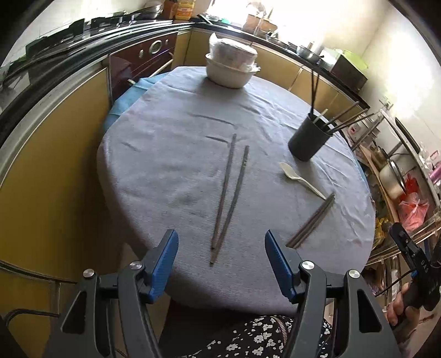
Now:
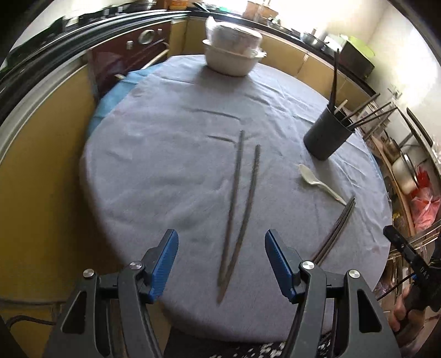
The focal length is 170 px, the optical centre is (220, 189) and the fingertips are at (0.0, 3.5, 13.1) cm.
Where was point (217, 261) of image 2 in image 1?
[211, 230]
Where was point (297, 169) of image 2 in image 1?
[279, 166]
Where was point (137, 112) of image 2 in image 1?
[148, 113]
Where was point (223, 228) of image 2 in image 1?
[216, 205]
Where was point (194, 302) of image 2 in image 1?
[190, 263]
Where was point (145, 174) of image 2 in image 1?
[154, 161]
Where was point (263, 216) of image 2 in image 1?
[249, 200]
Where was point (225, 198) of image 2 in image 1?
[218, 184]
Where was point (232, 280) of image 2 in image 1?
[222, 247]
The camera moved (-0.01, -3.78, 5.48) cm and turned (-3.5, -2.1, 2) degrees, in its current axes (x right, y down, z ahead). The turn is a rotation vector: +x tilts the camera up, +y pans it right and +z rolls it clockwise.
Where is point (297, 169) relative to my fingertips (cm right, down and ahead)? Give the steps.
Same point in image 1: (279, 166)
Lens distortion: small
With the camera's turn undone = (279, 166) rotated by (3.5, 2.1, -2) degrees = (286, 153)
Parallax in y = 153 - 169 = -16 px
Pixels from centre = 153 - 189 = -36 px
Depth = (focal length · move down - pixels from centre · move ahead) / parallax = (170 · (-3.78) - (-36) · 5.48) / (-16) = (-642.6 - (-197.28)) / (-16) = -445.32 / (-16) = 27.8 cm
Right of the camera ≈ 13.7 cm
Down from the camera ≈ -3.5 cm
Offset = (right, down, depth) - fingertips = (13.7, -3.5, 27.8) - (0.0, 3.5, 13.1) = (13.7, -7.0, 14.7) cm
Is that point where the fingertips would close? no
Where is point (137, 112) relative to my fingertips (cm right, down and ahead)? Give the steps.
Same point in image 1: (148, 113)
Lens distortion: too large to triangulate
Depth by eye ≈ 26.1 cm
Right of the camera ≈ -15.1 cm
Down from the camera ≈ -14.1 cm
Offset = (right, down, depth) - fingertips = (-15.1, -14.1, 26.1) - (0.0, 3.5, 13.1) = (-15.1, -17.6, 13.0) cm
Is that point where the fingertips would close? no
